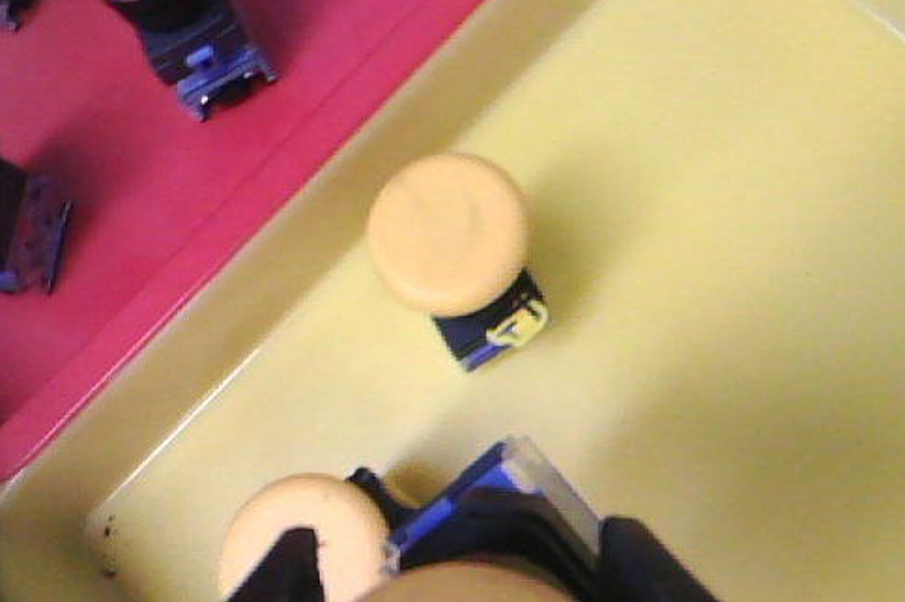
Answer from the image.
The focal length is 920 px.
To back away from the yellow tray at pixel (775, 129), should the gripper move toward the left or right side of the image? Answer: Left
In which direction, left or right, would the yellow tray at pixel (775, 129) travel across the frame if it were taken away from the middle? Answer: Right
